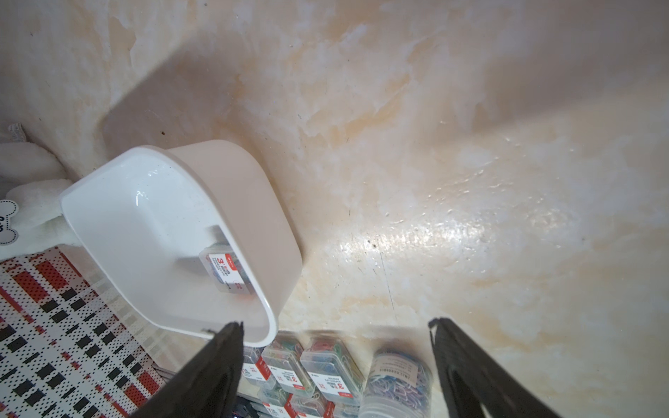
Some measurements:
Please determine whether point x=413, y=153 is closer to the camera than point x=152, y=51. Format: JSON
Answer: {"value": true}
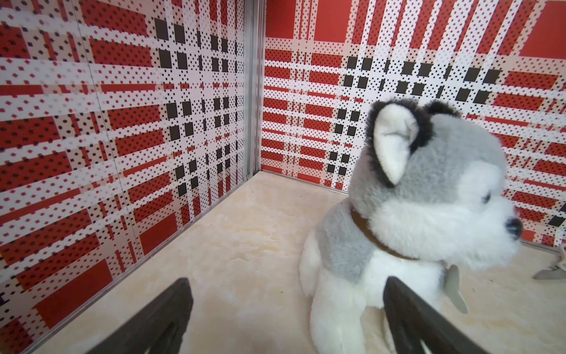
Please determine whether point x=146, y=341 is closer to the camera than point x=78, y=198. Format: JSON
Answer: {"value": true}
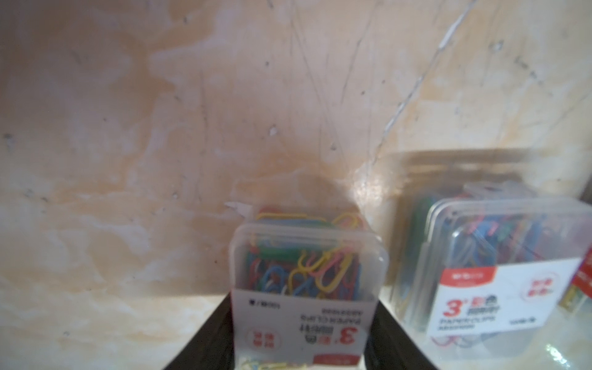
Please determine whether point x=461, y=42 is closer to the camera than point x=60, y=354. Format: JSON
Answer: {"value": true}
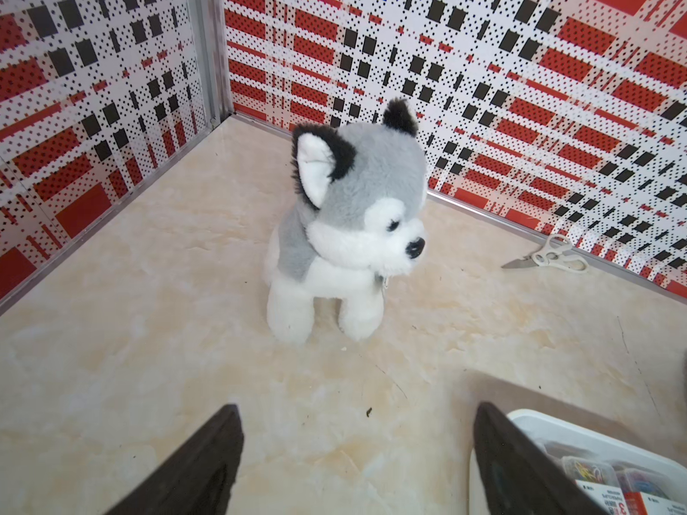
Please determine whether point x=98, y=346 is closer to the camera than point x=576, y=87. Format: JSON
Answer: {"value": true}
